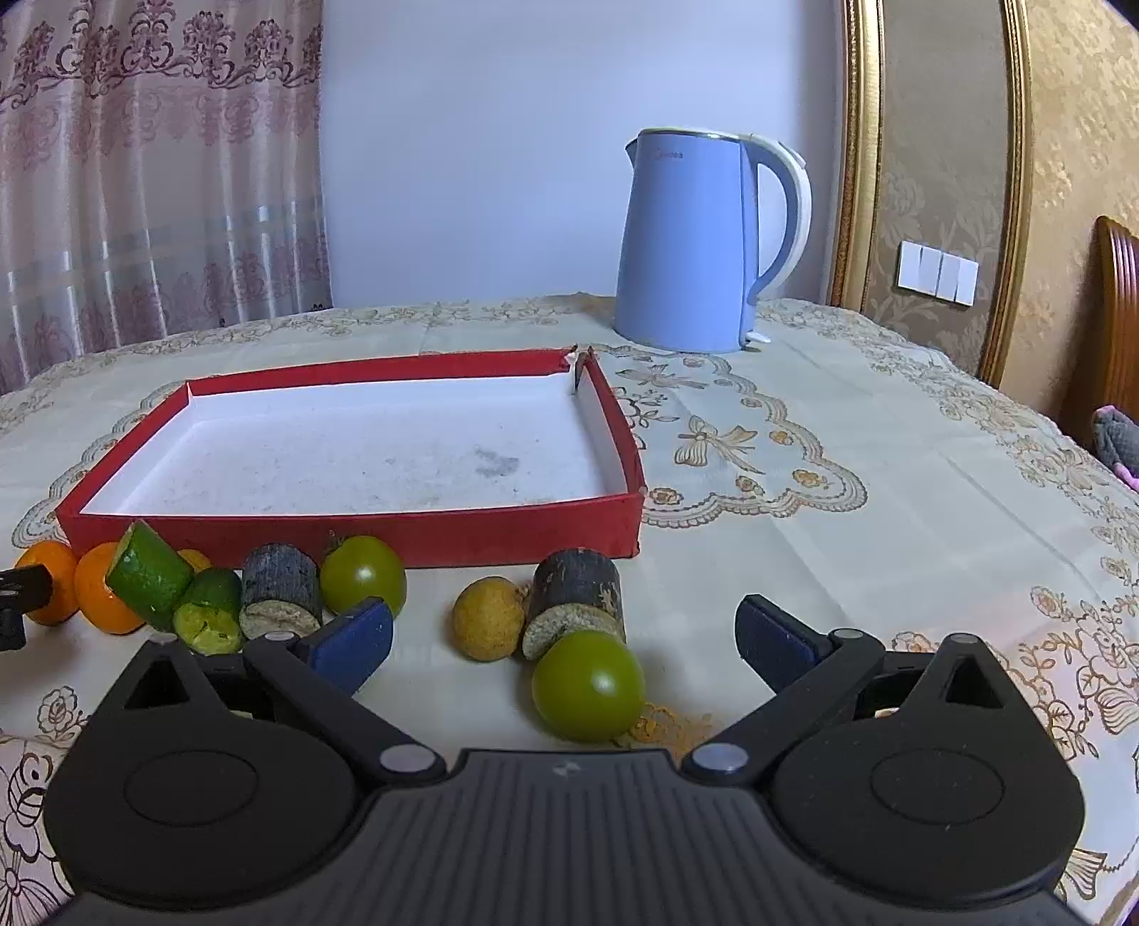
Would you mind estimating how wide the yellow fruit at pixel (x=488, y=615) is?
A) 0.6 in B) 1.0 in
B)
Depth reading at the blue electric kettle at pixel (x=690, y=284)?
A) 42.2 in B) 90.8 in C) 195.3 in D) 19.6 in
D)
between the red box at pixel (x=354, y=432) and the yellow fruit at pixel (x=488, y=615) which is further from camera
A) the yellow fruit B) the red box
B)
